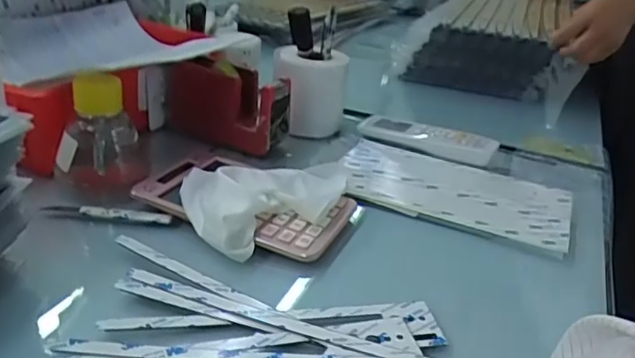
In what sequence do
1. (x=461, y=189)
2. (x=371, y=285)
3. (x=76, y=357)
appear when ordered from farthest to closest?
1. (x=371, y=285)
2. (x=461, y=189)
3. (x=76, y=357)

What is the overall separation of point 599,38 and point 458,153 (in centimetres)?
30.4

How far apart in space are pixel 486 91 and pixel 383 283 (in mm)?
336

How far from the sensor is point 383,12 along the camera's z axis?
149.8 centimetres

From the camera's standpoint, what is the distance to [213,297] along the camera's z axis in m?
0.402

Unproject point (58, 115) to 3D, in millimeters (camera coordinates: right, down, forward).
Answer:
(-228, -56, 511)

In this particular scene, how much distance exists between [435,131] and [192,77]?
279 millimetres

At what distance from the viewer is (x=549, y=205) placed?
0.574 m

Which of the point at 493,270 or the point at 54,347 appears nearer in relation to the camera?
the point at 54,347

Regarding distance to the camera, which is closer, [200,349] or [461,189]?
[200,349]

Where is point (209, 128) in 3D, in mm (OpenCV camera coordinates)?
(-119, -55, 641)

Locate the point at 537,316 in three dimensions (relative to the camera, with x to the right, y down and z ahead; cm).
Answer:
(33.4, 20.8, 88.2)

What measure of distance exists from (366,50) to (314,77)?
100.7 cm

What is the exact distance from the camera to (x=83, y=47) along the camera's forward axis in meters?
0.703

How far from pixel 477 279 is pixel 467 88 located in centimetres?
29.8

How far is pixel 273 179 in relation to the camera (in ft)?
1.716

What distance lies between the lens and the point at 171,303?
0.397 meters

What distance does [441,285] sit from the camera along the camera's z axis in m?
0.852

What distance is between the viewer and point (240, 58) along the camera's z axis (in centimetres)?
75.5

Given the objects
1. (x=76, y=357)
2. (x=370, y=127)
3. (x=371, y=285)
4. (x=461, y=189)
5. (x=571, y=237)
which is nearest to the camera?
(x=76, y=357)

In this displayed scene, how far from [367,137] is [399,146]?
0.126 ft

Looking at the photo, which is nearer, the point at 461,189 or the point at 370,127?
the point at 461,189

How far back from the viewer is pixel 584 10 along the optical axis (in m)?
0.752
